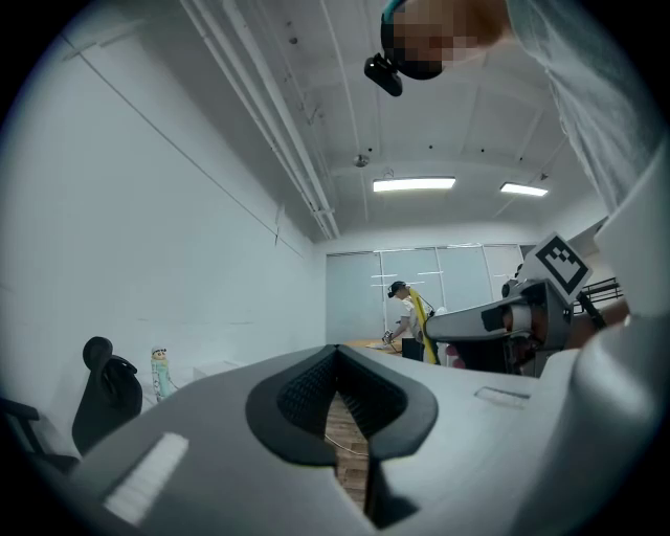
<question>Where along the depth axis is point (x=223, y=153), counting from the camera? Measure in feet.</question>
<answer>3.4</answer>
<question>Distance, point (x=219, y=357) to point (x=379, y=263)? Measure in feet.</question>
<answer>8.7</answer>
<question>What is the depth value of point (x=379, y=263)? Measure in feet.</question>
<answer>9.3</answer>
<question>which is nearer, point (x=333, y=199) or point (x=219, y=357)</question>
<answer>point (x=219, y=357)</answer>
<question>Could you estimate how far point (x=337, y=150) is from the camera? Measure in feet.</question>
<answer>7.2</answer>
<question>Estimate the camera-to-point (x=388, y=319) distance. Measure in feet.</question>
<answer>8.3</answer>
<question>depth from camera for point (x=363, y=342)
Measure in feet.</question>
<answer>7.2</answer>
